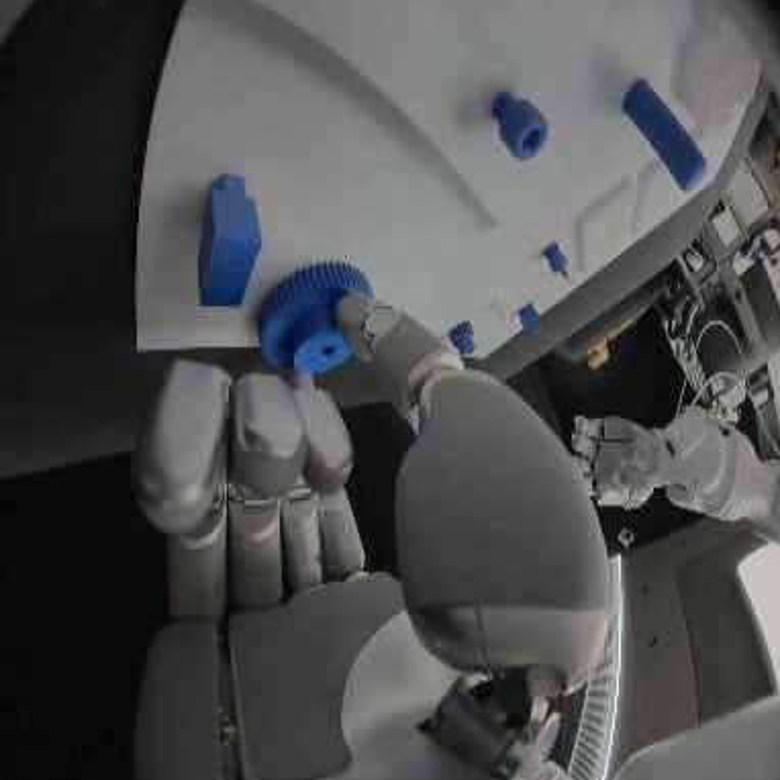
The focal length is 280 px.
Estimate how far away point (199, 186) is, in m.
0.061
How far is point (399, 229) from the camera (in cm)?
11.0
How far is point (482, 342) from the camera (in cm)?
29.9
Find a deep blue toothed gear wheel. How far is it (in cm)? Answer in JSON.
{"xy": [299, 327], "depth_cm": 12.5}
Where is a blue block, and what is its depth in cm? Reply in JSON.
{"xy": [231, 225], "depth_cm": 5.6}
